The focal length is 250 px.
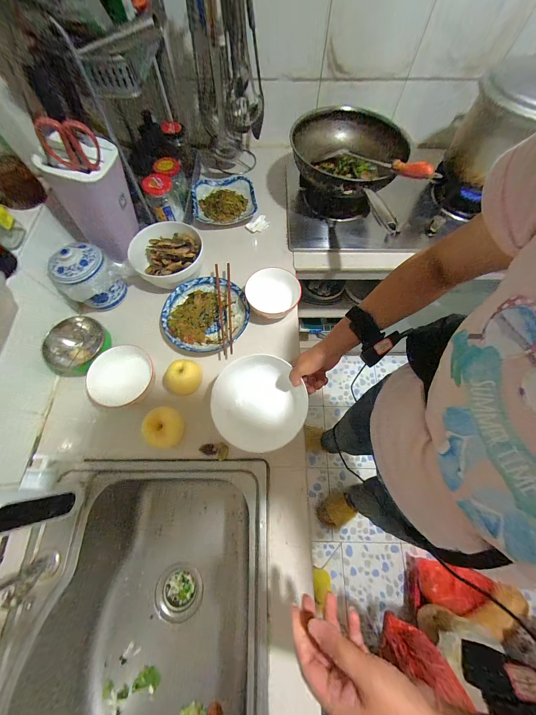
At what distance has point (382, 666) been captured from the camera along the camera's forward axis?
0.22 metres

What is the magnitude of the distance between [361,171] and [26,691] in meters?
1.34

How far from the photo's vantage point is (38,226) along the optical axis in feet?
1.67

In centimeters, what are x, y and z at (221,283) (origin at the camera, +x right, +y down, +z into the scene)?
(-11.6, -18.5, 61.4)

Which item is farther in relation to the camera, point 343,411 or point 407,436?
point 343,411

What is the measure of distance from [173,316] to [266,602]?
0.57 metres

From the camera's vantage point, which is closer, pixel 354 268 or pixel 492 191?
pixel 492 191

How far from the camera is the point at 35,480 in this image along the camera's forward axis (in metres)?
0.38

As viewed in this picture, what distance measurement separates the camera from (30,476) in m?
0.38

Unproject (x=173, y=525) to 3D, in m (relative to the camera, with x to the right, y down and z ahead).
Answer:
(-0.236, 0.421, 0.614)

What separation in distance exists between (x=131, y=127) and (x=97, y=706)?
1285 millimetres

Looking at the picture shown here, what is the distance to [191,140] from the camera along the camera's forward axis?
2.479 ft

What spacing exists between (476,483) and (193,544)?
65.1 centimetres

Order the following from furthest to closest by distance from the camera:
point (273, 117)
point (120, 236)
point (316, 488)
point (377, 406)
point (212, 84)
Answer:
point (316, 488) > point (273, 117) > point (212, 84) > point (120, 236) > point (377, 406)

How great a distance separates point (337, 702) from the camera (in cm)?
21.1

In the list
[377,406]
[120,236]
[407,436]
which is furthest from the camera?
[120,236]

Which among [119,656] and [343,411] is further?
[343,411]

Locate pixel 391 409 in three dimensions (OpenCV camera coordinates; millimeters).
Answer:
(193, 80, 382)

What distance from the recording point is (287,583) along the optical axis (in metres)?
0.41

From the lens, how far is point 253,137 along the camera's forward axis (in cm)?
75.4

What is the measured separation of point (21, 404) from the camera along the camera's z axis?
481mm

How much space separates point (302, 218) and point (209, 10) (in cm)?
46.5

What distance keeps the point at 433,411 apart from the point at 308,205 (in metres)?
0.65
